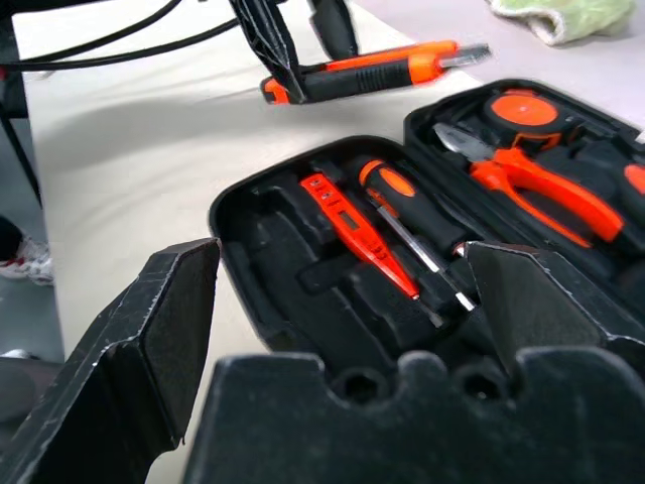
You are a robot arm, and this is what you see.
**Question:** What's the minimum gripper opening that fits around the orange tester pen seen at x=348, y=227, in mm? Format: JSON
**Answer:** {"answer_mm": 20}

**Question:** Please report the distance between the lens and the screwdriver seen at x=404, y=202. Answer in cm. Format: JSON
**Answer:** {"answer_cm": 23.9}

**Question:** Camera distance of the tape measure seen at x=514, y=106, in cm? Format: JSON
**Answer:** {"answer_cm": 29.0}

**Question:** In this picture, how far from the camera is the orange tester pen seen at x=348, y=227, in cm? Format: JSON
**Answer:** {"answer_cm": 23.0}

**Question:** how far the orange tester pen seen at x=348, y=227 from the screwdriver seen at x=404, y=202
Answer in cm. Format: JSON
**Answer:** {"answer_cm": 3.9}

